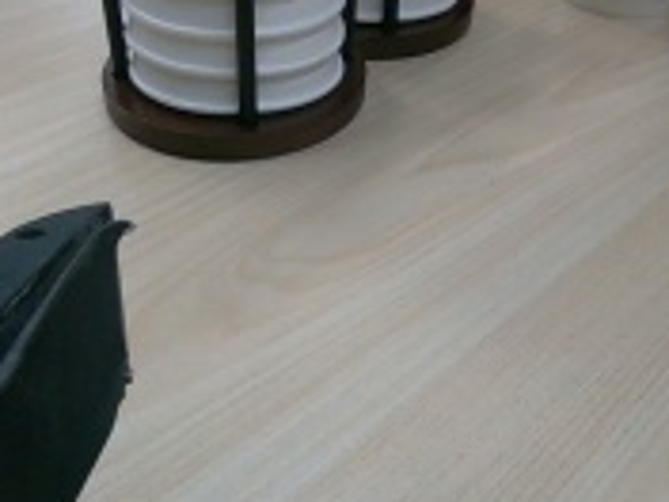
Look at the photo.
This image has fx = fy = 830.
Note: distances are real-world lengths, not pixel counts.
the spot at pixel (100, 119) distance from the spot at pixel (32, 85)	4.2 centimeters
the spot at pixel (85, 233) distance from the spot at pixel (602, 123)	27.7 centimeters
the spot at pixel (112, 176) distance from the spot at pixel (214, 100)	4.5 centimeters
